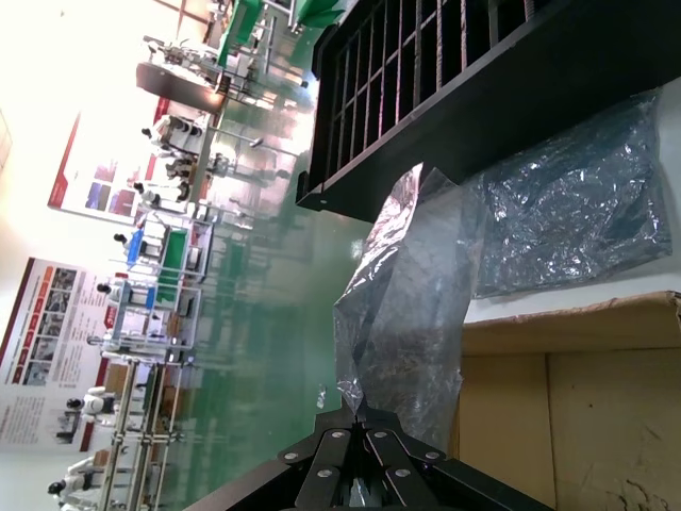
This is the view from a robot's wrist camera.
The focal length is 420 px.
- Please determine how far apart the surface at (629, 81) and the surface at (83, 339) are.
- 778.8 cm
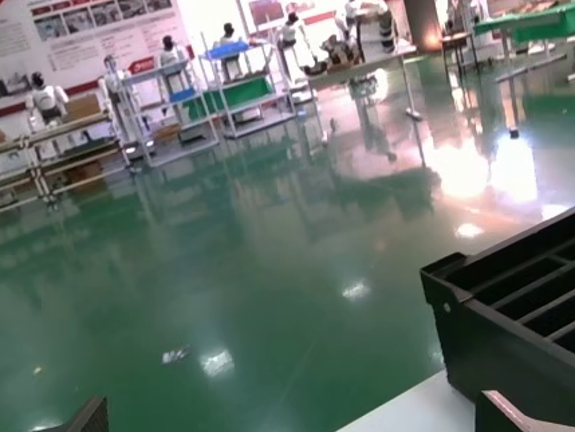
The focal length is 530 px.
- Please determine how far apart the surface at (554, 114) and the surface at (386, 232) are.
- 218.1 cm
